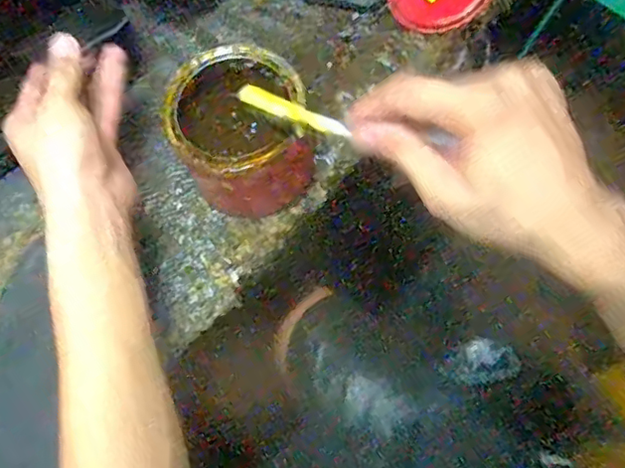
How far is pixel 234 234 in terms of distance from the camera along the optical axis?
0.491m

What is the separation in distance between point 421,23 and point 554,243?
0.308 metres

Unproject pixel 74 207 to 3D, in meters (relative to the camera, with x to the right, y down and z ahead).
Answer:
(-0.148, -0.016, 0.362)

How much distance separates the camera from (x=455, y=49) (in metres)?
0.592

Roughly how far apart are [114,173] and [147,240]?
10.1 centimetres

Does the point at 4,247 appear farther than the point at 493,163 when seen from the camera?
Yes

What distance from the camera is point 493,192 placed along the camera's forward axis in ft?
0.976

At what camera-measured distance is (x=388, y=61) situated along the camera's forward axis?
1.766ft

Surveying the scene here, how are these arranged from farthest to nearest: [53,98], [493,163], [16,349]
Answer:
[16,349] > [53,98] > [493,163]

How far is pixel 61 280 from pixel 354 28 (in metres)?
0.355

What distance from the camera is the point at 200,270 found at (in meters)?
0.479

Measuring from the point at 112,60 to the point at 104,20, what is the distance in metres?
0.108

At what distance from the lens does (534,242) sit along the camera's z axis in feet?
1.015

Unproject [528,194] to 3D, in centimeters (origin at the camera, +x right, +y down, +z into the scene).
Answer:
(10.8, -1.9, 29.5)

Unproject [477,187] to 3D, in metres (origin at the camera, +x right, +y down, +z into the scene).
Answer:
(0.084, -0.023, 0.301)

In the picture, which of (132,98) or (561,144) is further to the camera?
(132,98)

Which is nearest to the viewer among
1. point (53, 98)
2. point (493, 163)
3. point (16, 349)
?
point (493, 163)

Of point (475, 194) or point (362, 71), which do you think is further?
point (362, 71)

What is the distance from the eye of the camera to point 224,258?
485 mm

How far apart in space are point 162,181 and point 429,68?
25.9cm

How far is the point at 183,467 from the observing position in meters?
0.359

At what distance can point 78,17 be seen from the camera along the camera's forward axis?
1.724 feet

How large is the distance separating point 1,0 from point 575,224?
47.9 centimetres
